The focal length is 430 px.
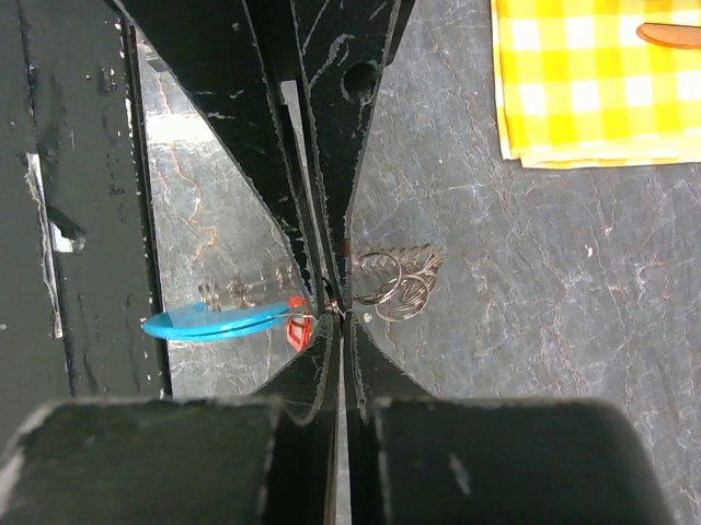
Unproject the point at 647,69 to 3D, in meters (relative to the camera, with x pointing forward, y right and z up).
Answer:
(0.361, 0.255, 0.166)

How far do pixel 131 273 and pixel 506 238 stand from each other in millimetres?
289

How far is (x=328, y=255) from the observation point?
127 millimetres

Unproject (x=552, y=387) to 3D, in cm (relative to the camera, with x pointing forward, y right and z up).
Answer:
(36.7, 17.6, -10.7)

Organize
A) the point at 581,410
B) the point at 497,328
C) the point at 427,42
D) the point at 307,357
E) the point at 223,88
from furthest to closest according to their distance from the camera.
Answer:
the point at 497,328
the point at 427,42
the point at 307,357
the point at 223,88
the point at 581,410

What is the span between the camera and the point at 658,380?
386mm

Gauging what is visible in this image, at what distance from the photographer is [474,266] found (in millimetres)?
348

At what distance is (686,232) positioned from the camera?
0.383 metres

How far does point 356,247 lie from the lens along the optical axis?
0.329m

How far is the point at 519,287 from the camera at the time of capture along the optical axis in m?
0.356

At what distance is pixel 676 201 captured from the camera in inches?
14.92

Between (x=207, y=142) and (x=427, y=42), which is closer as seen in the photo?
(x=207, y=142)

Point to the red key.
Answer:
[297, 331]

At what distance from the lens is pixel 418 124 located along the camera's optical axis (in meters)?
0.333

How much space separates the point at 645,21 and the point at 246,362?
1.415ft

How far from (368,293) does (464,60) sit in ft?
0.654

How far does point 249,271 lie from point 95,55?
18.0cm

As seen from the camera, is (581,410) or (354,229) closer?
(581,410)
